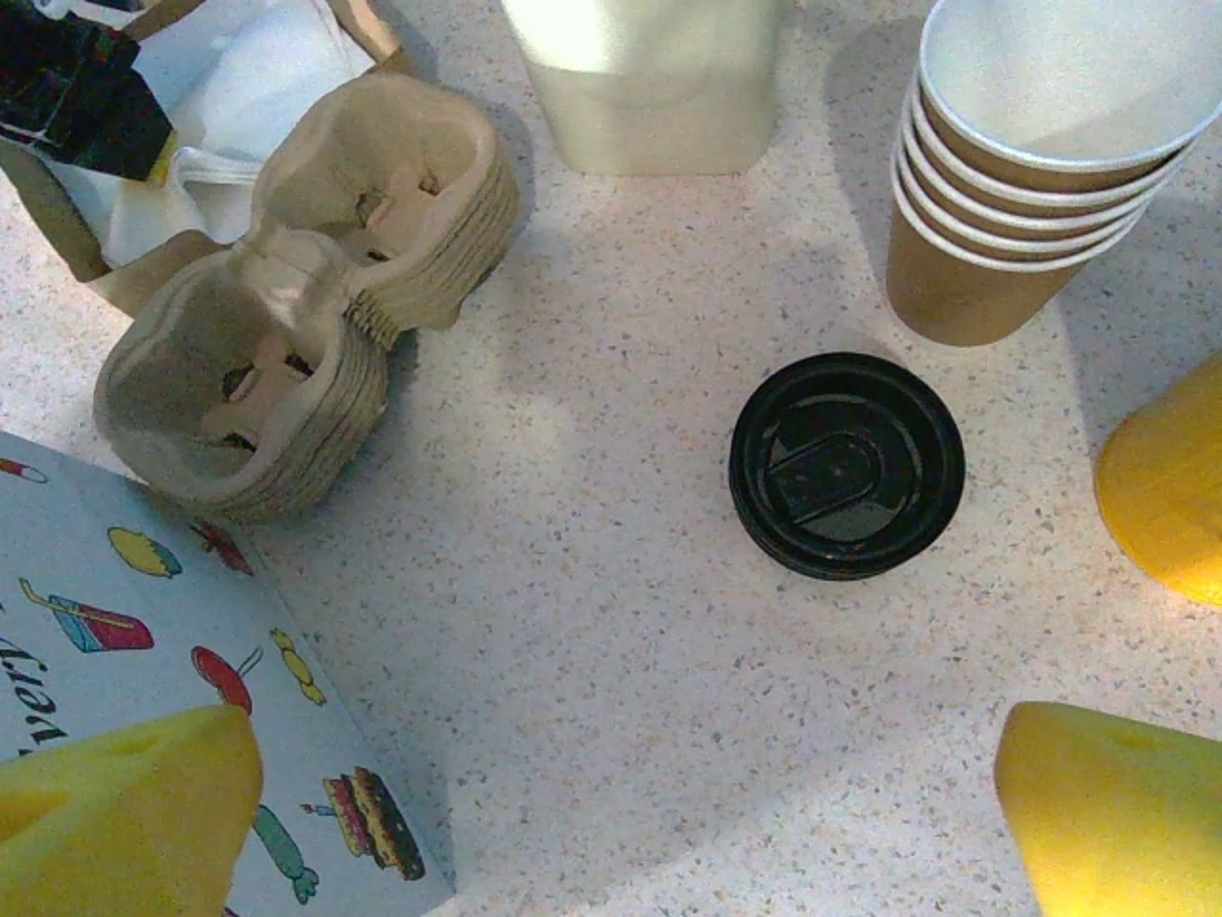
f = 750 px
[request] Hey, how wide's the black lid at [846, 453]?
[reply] around 89mm
